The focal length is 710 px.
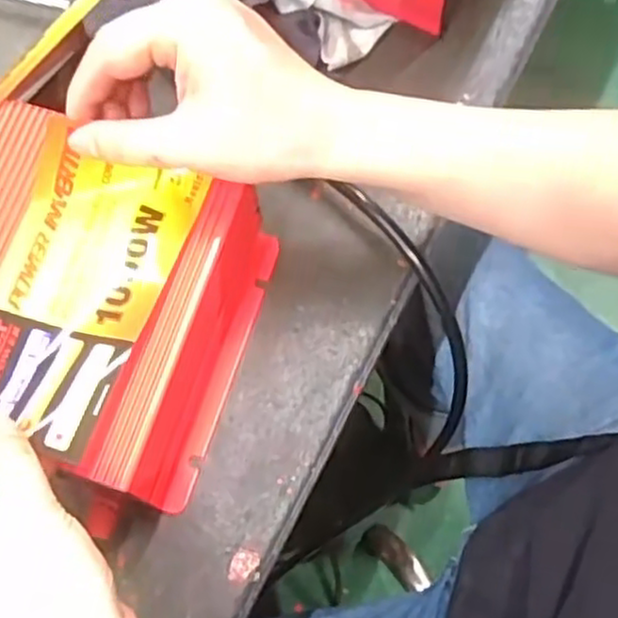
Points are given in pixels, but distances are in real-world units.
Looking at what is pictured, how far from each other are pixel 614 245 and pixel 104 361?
0.249m

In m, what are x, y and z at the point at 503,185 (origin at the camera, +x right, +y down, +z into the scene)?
(0.088, -0.054, 0.342)

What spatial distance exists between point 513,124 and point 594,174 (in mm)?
44

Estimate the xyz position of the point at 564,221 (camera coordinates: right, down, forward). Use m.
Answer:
(0.121, -0.039, 0.355)

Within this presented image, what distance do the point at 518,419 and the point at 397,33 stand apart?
0.961ft

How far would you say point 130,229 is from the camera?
0.343 m

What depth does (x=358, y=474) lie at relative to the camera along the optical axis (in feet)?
3.450

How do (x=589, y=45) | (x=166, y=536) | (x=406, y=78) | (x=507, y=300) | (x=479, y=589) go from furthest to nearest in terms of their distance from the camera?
(x=589, y=45) > (x=507, y=300) > (x=406, y=78) > (x=479, y=589) > (x=166, y=536)

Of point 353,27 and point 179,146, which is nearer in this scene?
point 179,146

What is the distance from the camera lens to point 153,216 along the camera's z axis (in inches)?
13.67

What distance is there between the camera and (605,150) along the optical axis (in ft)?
1.155

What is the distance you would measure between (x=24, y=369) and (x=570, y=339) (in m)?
0.442

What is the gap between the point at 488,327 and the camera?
0.621m

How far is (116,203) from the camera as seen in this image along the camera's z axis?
0.350 m

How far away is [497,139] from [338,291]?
0.117 m

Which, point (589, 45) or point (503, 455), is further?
point (589, 45)

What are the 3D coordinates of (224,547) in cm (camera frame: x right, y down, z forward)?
(-4.3, 12.3, 35.2)

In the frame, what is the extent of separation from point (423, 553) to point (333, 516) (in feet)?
0.464

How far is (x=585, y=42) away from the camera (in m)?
1.331

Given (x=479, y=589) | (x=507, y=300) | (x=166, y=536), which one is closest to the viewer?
(x=166, y=536)

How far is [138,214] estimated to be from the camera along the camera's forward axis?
13.67 inches

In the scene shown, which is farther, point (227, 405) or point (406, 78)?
point (406, 78)

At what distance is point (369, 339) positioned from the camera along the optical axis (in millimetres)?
398
